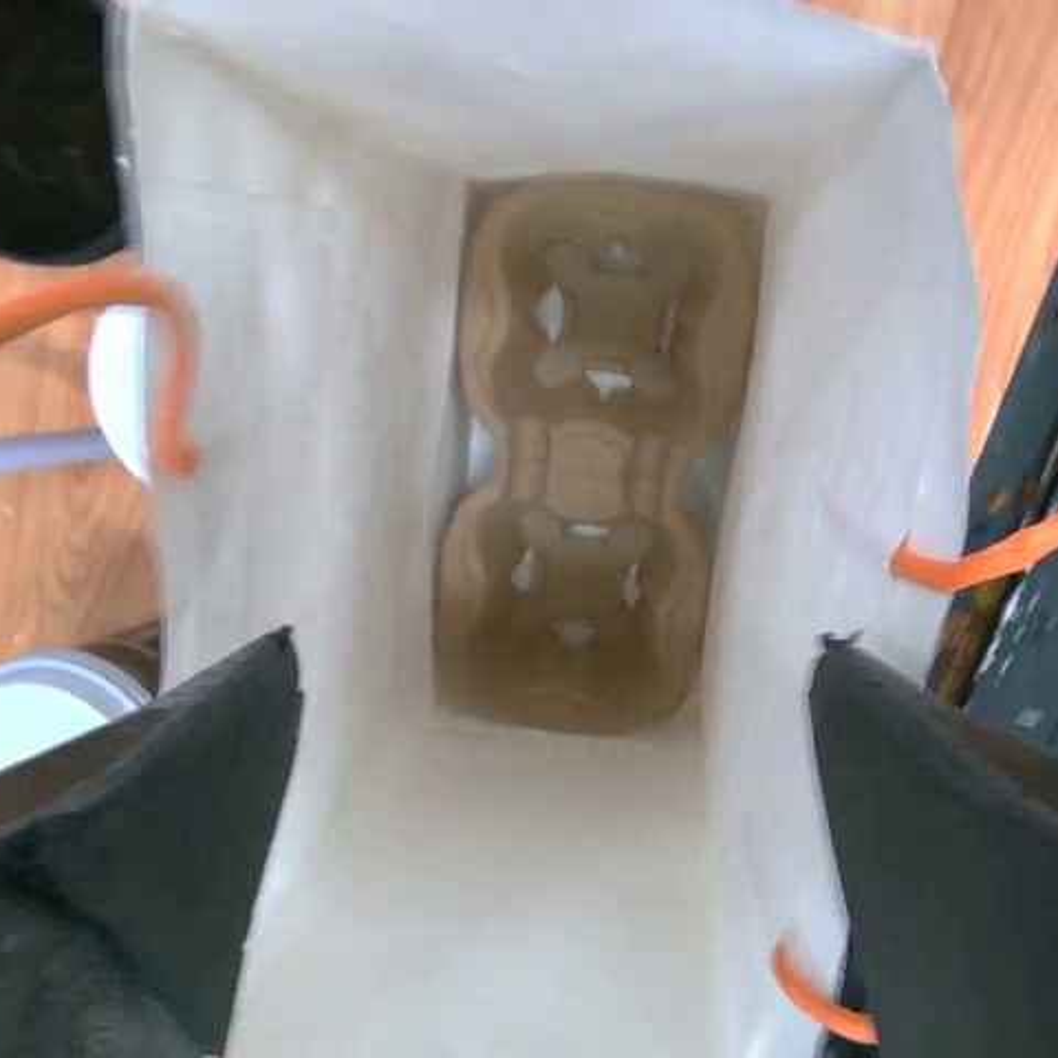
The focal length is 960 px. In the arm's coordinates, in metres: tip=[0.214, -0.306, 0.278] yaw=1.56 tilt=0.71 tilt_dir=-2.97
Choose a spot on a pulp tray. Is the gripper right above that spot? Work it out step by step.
Pulp tray: pixel (594, 463)
Where the gripper would land: (645, 469)
Offset right in the image ~ -0.020 m
Offset up in the image ~ 0.002 m
Image right, in the arm's axes = (cos(yaw), sin(yaw)) = (cos(1.56), sin(1.56)) = (0.011, 1.000)
Image up, in the arm's axes = (-sin(yaw), cos(yaw)) = (-1.000, 0.011)
Move = offset right * image right + offset up * image up = -0.020 * (0.011, 1.000) + 0.002 * (-1.000, 0.011) = (-0.002, -0.020) m
Target = tip + move = (0.214, -0.306) + (-0.002, -0.020) = (0.212, -0.326) m
Distance to move = sqrt((-0.002)**2 + (-0.020)**2) = 0.02010 m
Lined up (within 0.02 m)? 0.02010 >= 0.02, so no
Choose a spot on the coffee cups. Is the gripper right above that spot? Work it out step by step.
Coffee cups: pixel (40, 706)
Where the gripper would land: (645, 469)
Offset right in the image ~ -0.216 m
Offset up in the image ~ -0.086 m
Image right, in the arm's axes = (cos(yaw), sin(yaw)) = (cos(1.56), sin(1.56)) = (0.011, 1.000)
Image up, in the arm's axes = (-sin(yaw), cos(yaw)) = (-1.000, 0.011)
Move = offset right * image right + offset up * image up = -0.216 * (0.011, 1.000) + (-0.086) * (-1.000, 0.011) = (0.084, -0.217) m
Target = tip + move = (0.214, -0.306) + (0.084, -0.217) = (0.298, -0.523) m
Distance to move = sqrt(0.084**2 + (-0.217)**2) = 0.233 m
Lined up (within 0.02 m)? 0.233 >= 0.02, so no
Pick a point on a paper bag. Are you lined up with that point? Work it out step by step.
Paper bag: pixel (349, 929)
Where the gripper would land: (645, 469)
Offset right in the image ~ -0.063 m
Offset up in the image ~ -0.102 m
Image right, in the arm's axes = (cos(yaw), sin(yaw)) = (cos(1.56), sin(1.56)) = (0.011, 1.000)
Image up, in the arm's axes = (-sin(yaw), cos(yaw)) = (-1.000, 0.011)
Move = offset right * image right + offset up * image up = -0.063 * (0.011, 1.000) + (-0.102) * (-1.000, 0.011) = (0.101, -0.064) m
Target = tip + move = (0.214, -0.306) + (0.101, -0.064) = (0.315, -0.370) m
Distance to move = sqrt(0.101**2 + (-0.064)**2) = 0.120 m
Lined up (within 0.02 m)? 0.120 >= 0.02, so no
